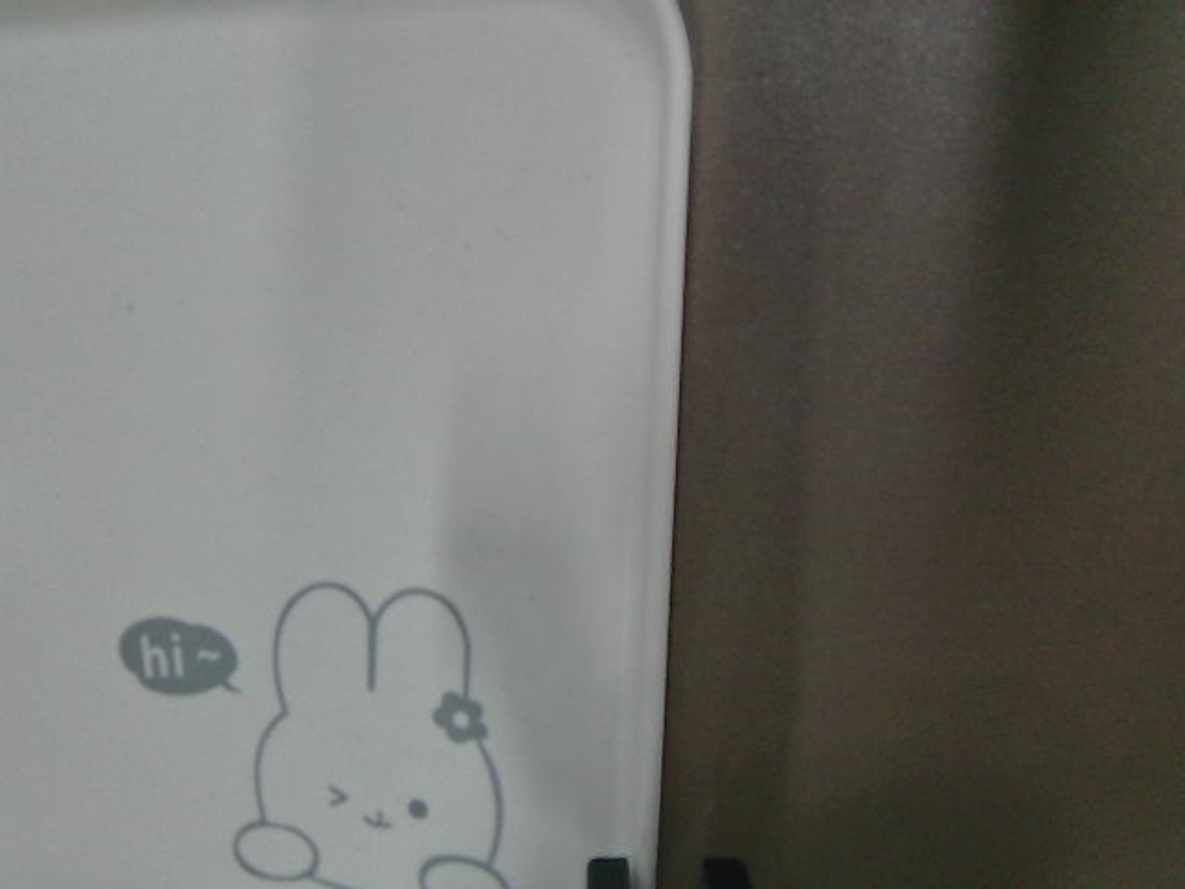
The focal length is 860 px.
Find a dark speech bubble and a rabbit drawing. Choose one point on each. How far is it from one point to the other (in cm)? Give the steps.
Dark speech bubble: pixel (178, 656), depth ≈ 17.8 cm
Rabbit drawing: pixel (373, 760), depth ≈ 16.9 cm
Offset across the image ≈ 4.6 cm
Depth offset = 17.8 - 16.9 = 0.9 cm
Total distance = √(offset across the image² + depth offset²) = √(4.6² + 0.9²) = 4.7 cm
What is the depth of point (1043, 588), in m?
0.138
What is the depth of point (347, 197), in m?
0.165
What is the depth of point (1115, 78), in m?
0.133
